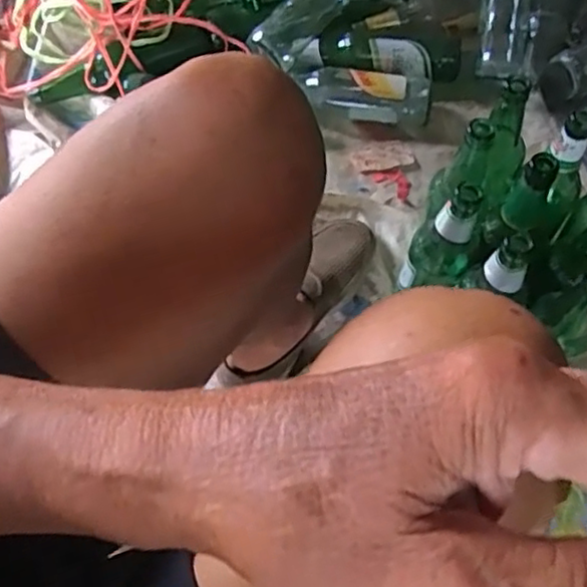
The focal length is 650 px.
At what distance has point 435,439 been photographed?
0.501 ft

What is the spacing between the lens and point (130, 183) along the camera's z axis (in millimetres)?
298

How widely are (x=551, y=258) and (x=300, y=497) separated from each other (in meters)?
0.57

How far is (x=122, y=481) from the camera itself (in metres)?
0.17

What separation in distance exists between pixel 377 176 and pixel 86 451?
782mm

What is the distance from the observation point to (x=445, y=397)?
0.16 meters

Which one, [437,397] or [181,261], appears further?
[181,261]

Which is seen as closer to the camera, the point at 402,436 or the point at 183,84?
the point at 402,436

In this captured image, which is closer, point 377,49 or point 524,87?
point 524,87

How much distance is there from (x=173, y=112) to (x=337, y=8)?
2.487 feet

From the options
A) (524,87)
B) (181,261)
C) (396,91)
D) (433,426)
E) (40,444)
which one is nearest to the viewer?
(433,426)

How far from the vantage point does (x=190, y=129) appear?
0.30 meters

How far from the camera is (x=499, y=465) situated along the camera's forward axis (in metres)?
0.16

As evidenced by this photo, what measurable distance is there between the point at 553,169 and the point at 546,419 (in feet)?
1.61

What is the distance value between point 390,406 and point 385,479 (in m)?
0.02

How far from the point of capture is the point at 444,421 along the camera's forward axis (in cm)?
15.4

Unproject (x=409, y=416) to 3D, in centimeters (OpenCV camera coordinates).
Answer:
(2.8, 2.9, 15.6)

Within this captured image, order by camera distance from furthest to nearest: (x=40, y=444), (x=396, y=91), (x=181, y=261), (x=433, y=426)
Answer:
(x=396, y=91)
(x=181, y=261)
(x=40, y=444)
(x=433, y=426)

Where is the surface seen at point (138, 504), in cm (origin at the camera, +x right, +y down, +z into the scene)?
(-3.8, 5.1, 16.7)

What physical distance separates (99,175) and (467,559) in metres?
0.23

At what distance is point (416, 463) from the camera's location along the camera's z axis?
5.94 inches

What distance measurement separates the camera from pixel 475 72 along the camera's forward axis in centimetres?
95.2

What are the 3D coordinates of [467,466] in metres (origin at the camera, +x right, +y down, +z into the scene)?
(0.040, 0.039, 0.152)
